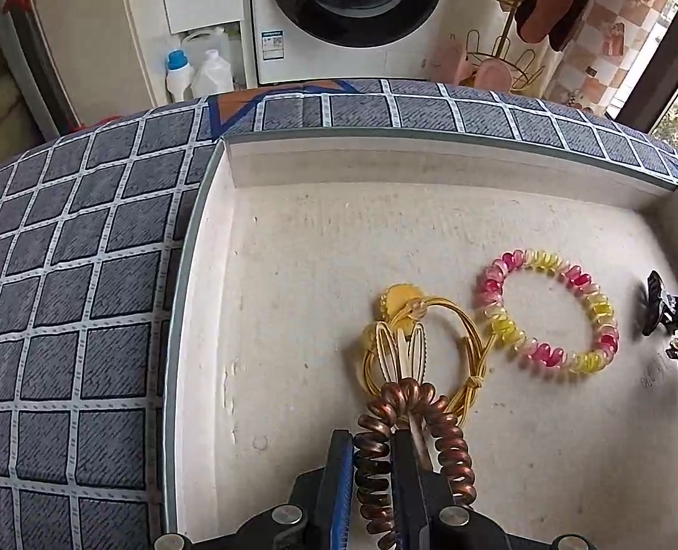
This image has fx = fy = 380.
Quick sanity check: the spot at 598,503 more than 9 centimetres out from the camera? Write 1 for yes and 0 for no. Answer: 1
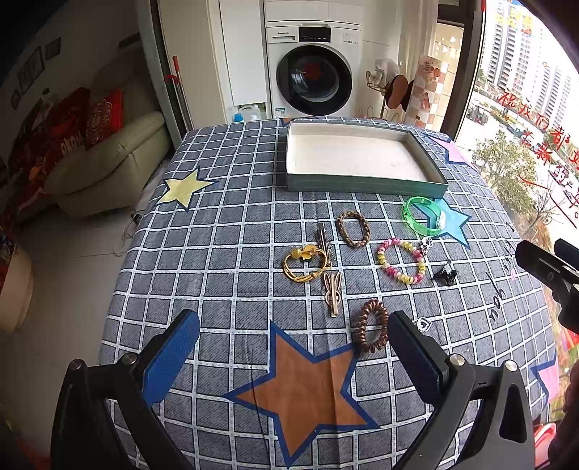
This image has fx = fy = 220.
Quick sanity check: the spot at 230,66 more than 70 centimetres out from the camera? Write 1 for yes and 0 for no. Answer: 1
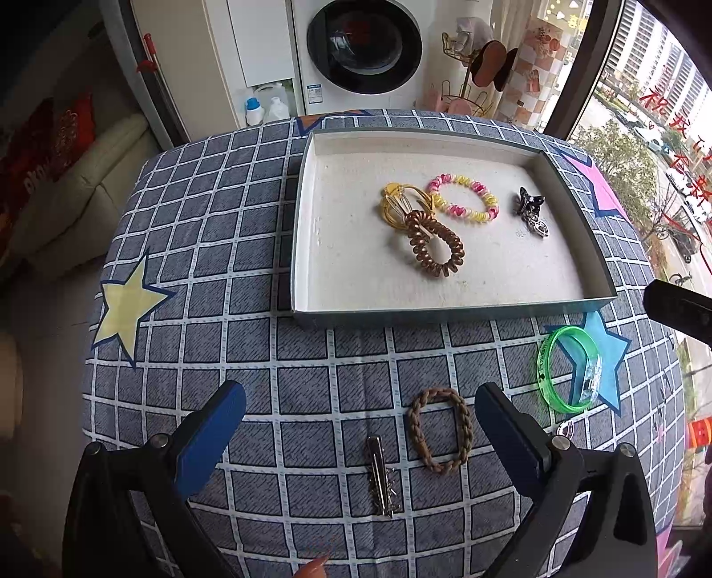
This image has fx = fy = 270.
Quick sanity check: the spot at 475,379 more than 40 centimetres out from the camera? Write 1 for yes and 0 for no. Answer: 0
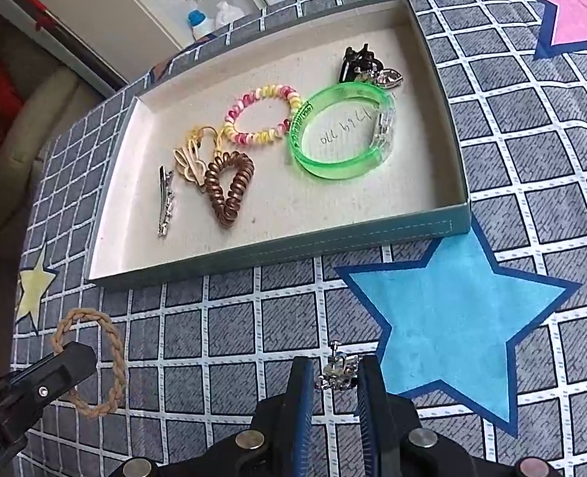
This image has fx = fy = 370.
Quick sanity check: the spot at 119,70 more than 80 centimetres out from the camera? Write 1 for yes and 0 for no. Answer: 1
